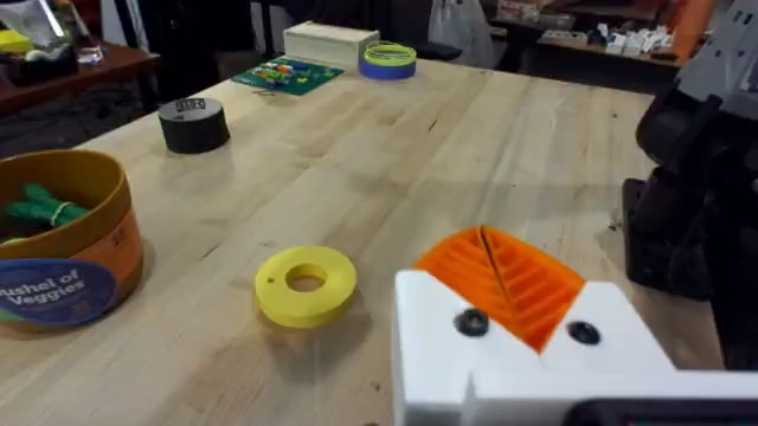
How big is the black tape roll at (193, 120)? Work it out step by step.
Physical size ≈ 8.2 cm
Opposite edges: (164, 132), (224, 117)
Apparent size = √((224 - 164)² + (132 - 117)²) = 62 px
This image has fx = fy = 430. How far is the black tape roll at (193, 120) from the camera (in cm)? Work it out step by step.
Depth = focal length · physical size / apparent size = 430 · 8.2 / 62 = 56.9 cm
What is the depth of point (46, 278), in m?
0.304
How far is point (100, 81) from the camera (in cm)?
118.1
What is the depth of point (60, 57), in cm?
111.1
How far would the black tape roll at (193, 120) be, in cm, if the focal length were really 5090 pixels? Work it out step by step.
Depth = focal length · physical size / apparent size = 5090 · 8.2 / 62 = 673.2 cm
